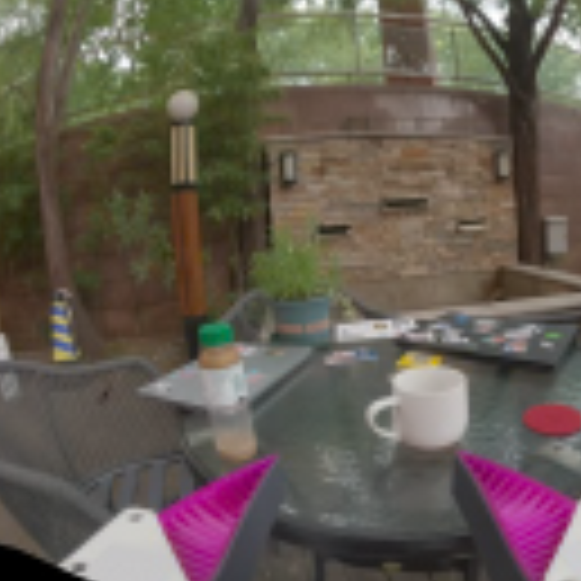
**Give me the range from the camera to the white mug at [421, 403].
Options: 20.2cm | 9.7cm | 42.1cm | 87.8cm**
42.1cm

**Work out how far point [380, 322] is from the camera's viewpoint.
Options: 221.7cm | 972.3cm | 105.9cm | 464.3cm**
105.9cm

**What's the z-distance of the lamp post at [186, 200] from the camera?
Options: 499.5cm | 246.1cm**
246.1cm

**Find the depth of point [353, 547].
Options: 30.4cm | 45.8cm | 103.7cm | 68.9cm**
30.4cm

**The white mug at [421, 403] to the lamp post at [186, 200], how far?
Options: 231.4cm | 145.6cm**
231.4cm

